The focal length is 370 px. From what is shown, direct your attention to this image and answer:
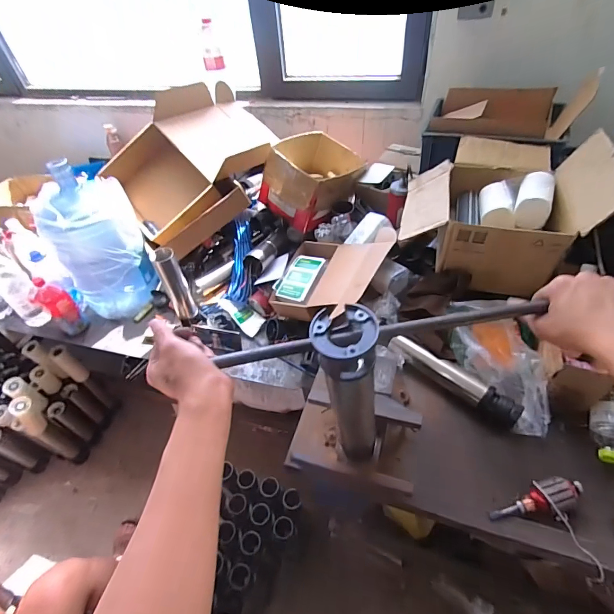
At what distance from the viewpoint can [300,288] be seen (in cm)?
111.1

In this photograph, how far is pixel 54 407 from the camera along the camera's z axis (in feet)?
4.75

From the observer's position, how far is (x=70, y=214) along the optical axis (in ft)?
3.58

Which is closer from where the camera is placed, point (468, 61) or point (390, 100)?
point (468, 61)

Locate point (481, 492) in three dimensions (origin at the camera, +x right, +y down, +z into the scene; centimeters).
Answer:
(34.2, 36.4, 72.2)

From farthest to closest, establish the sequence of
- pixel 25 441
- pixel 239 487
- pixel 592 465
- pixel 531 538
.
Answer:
pixel 25 441, pixel 239 487, pixel 592 465, pixel 531 538

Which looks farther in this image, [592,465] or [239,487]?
[239,487]

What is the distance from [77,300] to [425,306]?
1.18 meters

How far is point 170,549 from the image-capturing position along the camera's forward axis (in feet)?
0.98

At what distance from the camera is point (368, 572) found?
1242mm

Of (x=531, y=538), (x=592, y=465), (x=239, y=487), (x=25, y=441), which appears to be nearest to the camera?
(x=531, y=538)

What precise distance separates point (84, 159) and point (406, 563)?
2.52 metres

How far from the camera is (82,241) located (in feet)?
3.60

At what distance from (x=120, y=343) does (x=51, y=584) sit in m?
0.65

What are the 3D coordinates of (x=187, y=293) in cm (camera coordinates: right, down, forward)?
(-38.0, -4.4, 116.8)

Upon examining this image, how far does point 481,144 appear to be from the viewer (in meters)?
1.08

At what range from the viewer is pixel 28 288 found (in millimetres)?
1185

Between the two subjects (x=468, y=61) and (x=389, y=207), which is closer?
(x=389, y=207)

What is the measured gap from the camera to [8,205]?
1748mm

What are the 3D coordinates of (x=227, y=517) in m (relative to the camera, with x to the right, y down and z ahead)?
(-0.232, 0.618, 1.081)

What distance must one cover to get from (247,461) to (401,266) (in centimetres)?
105.5

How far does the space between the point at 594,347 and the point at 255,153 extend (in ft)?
3.65

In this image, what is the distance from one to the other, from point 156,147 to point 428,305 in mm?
1169
